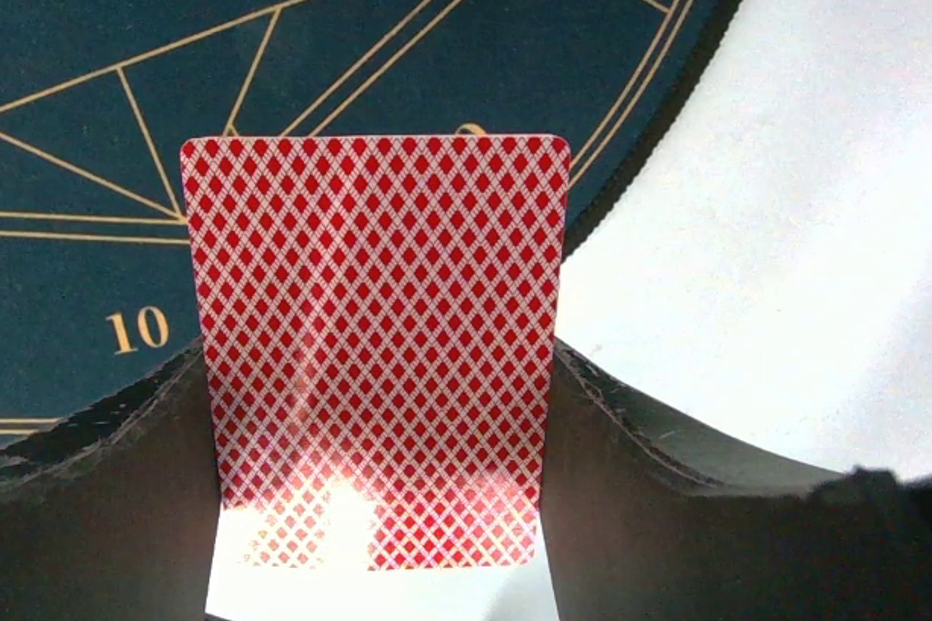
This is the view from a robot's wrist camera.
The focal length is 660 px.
From this vantage point, how far off is the playing card located at (378, 240), in m? Tell me briefly. Roughly 0.109 m from the viewpoint.
gripper aperture needed for the playing card located at (378, 240), in m? Answer in a sentence. It measures about 0.062 m.
